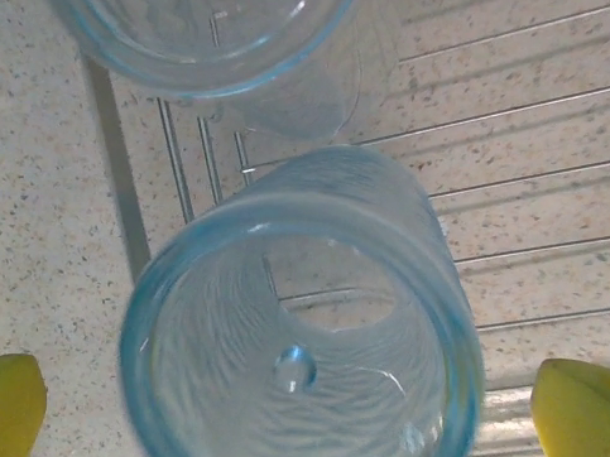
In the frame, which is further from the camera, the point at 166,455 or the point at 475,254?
the point at 475,254

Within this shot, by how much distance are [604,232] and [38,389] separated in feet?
0.771

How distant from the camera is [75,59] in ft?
0.823

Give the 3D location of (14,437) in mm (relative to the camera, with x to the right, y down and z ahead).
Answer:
(-51, 37, 85)

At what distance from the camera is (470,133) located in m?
0.231

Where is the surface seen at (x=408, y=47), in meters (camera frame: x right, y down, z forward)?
(0.048, -0.085, 0.229)

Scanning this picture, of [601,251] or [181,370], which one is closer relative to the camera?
[181,370]

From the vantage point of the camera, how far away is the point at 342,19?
0.756 feet

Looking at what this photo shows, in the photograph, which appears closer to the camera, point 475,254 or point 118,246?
point 475,254

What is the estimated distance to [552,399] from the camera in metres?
0.091

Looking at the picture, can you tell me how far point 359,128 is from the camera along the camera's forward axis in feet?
0.779

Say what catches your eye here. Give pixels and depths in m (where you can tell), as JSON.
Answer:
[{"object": "rack", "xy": [556, 104], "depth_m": 0.224}, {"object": "pale blue cup", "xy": [297, 337]}]

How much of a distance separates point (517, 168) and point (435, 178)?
37 millimetres

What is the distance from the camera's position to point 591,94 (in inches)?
8.75

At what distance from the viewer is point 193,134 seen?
249mm

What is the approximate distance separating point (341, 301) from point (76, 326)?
0.498 feet

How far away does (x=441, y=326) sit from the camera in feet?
0.265

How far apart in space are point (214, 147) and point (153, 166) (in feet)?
0.115
